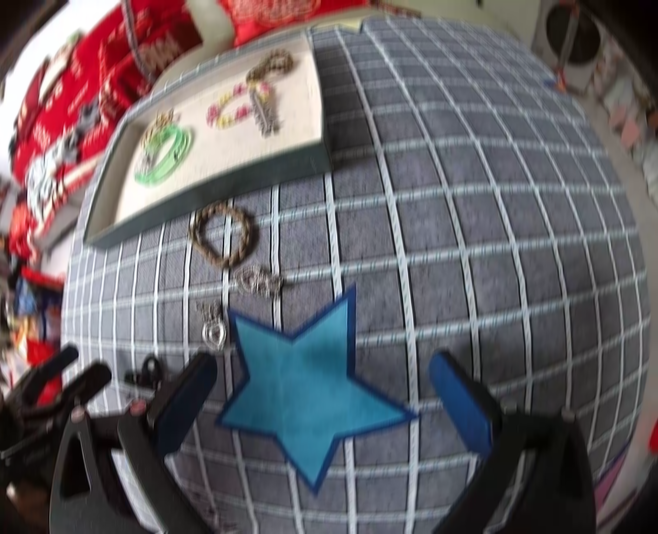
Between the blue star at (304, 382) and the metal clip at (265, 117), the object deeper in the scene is the metal clip.
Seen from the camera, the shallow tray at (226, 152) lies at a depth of 19.5 cm.
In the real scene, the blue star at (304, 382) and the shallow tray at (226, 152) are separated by 19.9 cm, point to point.
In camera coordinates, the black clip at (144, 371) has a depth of 15.4 cm.
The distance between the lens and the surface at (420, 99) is 16.5 cm.
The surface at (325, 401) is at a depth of 13.9 cm.
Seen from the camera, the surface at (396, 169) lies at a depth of 15.7 cm.
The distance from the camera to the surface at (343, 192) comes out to 16.2 cm.
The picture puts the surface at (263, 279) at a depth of 15.9 cm.
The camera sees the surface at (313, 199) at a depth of 16.6 cm.
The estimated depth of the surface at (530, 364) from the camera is 11.1 cm.
